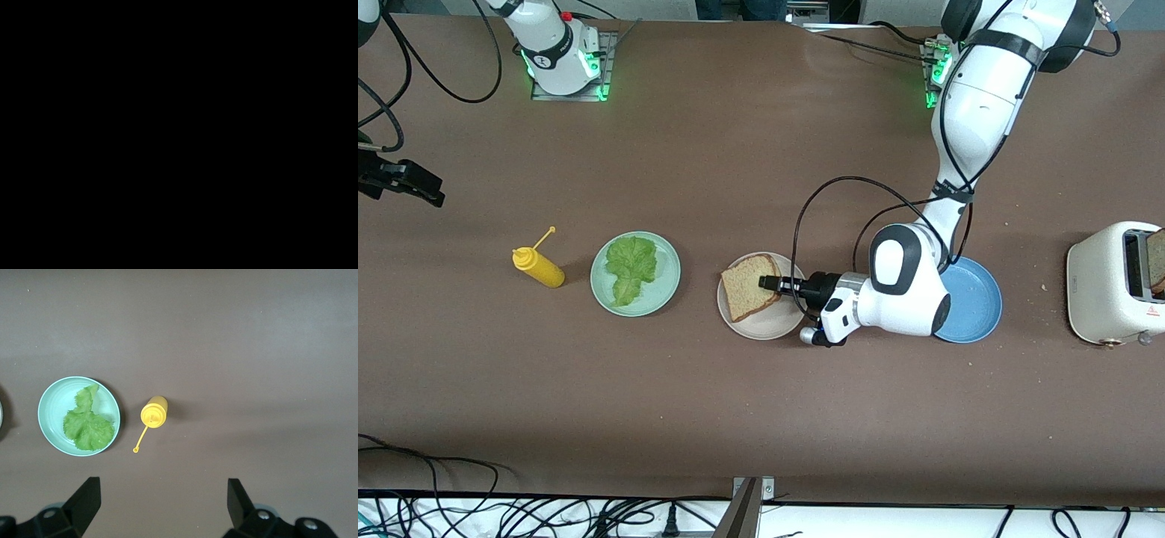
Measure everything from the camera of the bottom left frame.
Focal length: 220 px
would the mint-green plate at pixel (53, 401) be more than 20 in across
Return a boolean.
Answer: False
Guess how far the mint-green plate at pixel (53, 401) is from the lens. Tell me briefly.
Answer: The depth of the mint-green plate at pixel (53, 401) is 20.9 in.
